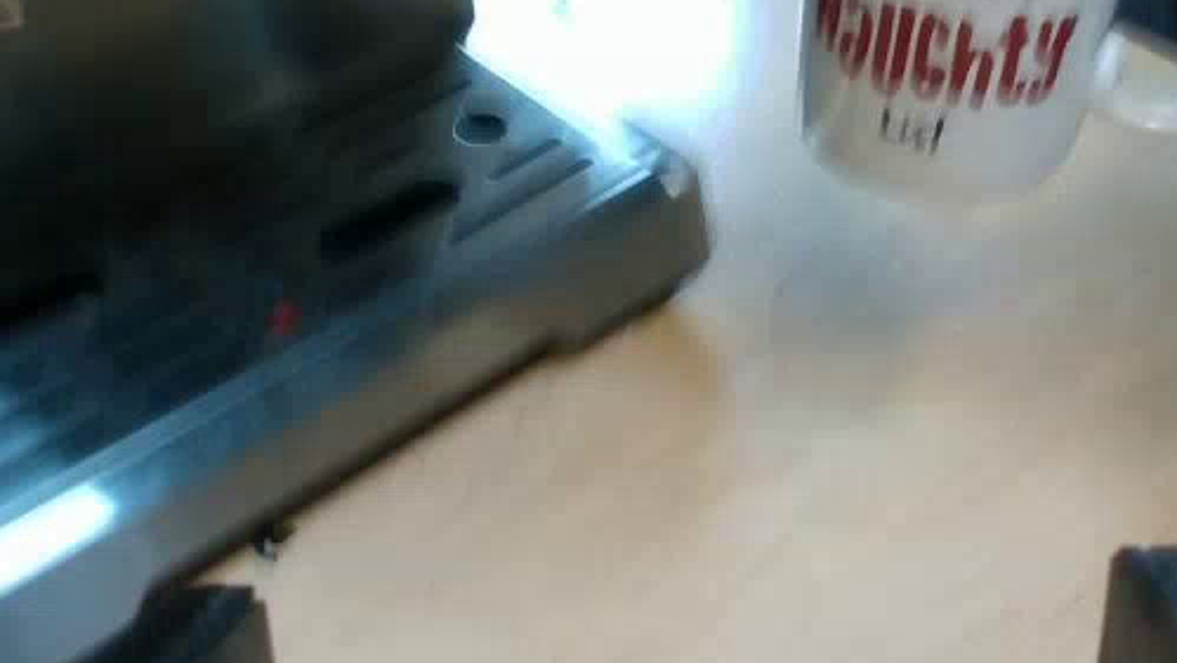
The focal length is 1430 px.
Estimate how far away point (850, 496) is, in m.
0.47
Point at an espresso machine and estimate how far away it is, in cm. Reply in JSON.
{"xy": [215, 222], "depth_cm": 45.5}
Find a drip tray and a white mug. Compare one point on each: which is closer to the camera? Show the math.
Drip tray: pixel (154, 404), depth ≈ 39.7 cm
White mug: pixel (961, 8), depth ≈ 34.2 cm
Depths: 34.2 < 39.7
Closer to the camera: white mug
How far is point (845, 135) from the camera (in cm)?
38.6
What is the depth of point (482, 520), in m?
0.45
